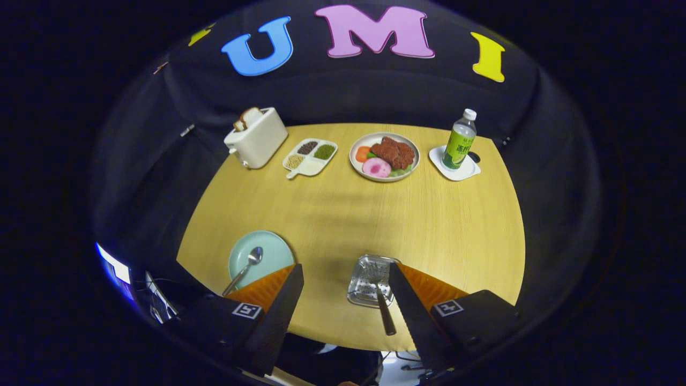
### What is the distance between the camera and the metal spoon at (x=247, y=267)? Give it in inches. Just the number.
14.4

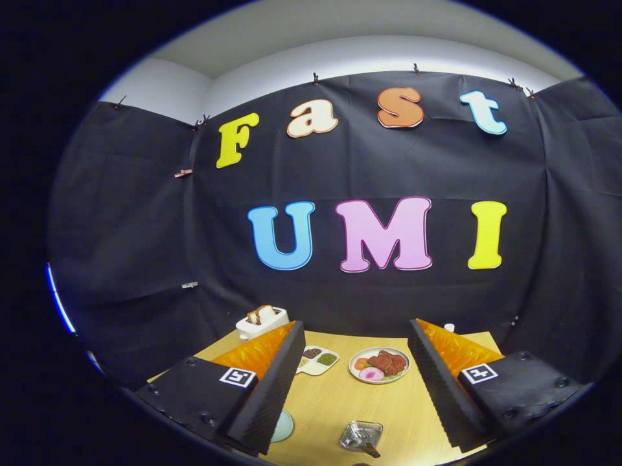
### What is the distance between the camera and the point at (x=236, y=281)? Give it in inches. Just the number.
41.8

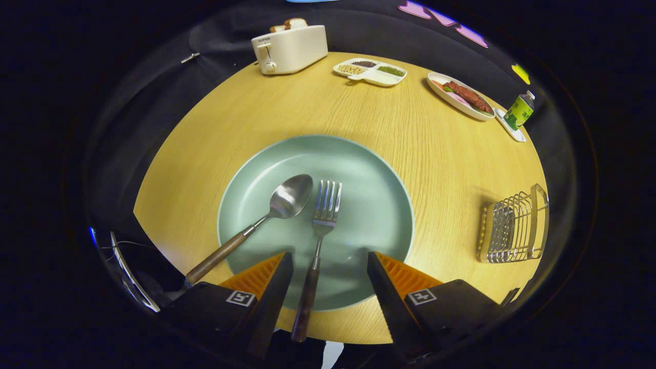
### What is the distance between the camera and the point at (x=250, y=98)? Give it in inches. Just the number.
10.9

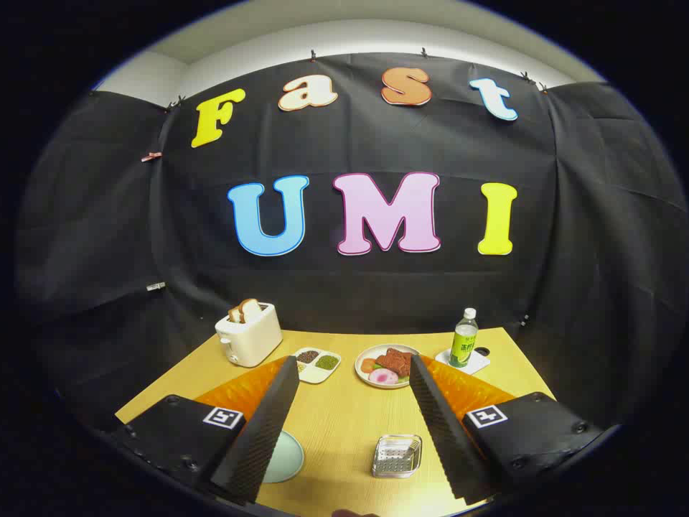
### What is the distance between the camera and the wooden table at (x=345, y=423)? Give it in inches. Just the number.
15.6

